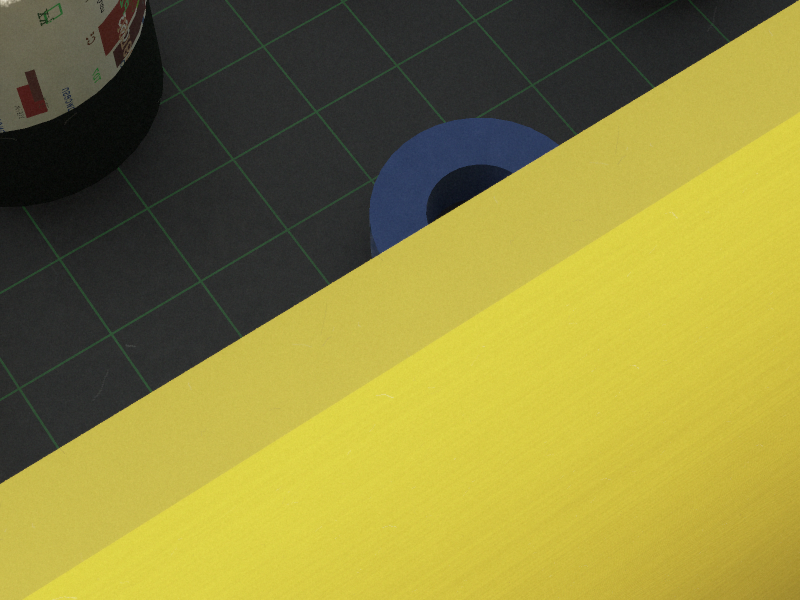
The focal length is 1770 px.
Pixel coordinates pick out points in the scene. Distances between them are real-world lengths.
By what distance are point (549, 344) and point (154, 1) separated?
0.873 feet

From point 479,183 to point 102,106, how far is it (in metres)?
0.11

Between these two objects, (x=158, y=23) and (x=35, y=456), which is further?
(x=158, y=23)

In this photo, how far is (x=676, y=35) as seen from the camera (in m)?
0.56

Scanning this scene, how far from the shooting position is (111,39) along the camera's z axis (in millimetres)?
493

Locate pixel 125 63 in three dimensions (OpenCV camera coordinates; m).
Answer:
(-0.079, -0.068, 0.508)

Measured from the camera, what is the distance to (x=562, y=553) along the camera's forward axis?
0.48 metres

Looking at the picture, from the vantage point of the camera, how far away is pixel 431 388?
1.075 feet

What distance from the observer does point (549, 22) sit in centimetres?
56.2

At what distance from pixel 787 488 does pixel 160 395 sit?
344 mm

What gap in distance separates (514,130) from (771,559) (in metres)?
0.25

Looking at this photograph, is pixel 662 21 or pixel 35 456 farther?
pixel 662 21

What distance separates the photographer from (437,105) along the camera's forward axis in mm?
548

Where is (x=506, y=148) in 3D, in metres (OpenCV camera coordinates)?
(0.031, -0.044, 0.517)

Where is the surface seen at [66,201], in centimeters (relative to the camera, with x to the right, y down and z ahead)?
(-10.0, -3.0, 53.2)

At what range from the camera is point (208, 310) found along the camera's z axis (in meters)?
0.52

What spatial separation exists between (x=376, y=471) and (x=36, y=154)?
208 mm

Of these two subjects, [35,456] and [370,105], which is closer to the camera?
[35,456]

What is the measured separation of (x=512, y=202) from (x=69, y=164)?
0.754 ft

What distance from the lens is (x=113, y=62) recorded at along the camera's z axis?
501 mm

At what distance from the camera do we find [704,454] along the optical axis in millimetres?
493
